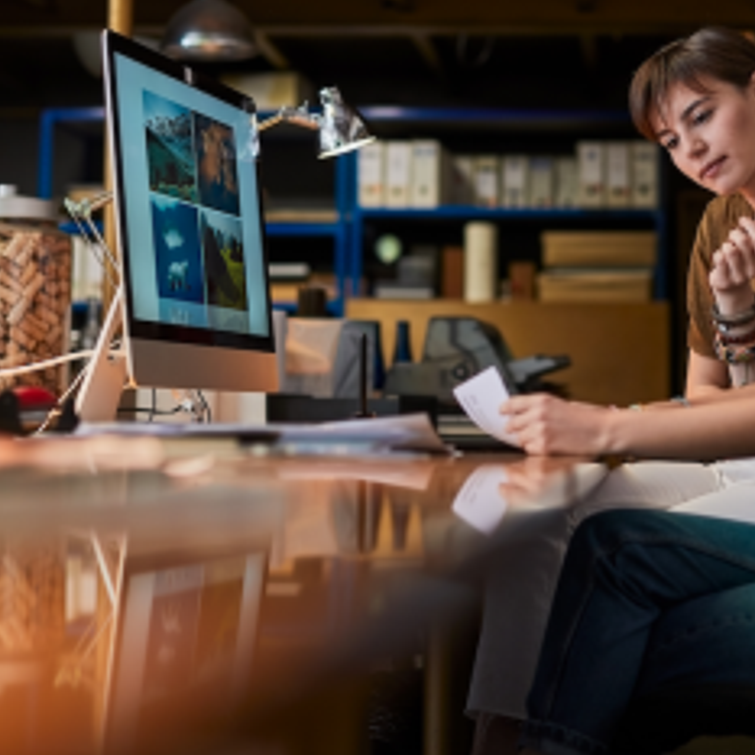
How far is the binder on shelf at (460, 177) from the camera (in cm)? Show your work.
Opposite edges: (460, 154), (460, 204)
True size ≈ 24.6 cm
Size in the image = 204 - 154 = 50 px
Focal length ≈ 1390 px
Depth = focal length * true size / size in the image = 1390 * 24.6 / 50 = 683.9 cm
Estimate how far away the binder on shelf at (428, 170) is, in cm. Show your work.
Opposite edges: (428, 139), (426, 208)
True size ≈ 32.3 cm
Size in the image = sqrt((428 - 426)^2 + (208 - 139)^2) = 69 px
Depth = focal length * true size / size in the image = 1390 * 32.3 / 69 = 650.7 cm
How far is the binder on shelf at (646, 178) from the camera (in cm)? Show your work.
Opposite edges: (645, 141), (645, 208)
True size ≈ 31.4 cm
Size in the image = 208 - 141 = 67 px
Depth = focal length * true size / size in the image = 1390 * 31.4 / 67 = 651.4 cm
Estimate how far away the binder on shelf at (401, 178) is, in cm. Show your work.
Opposite edges: (400, 141), (399, 207)
True size ≈ 31.5 cm
Size in the image = sqrt((400 - 399)^2 + (207 - 141)^2) = 66 px
Depth = focal length * true size / size in the image = 1390 * 31.5 / 66 = 663.4 cm
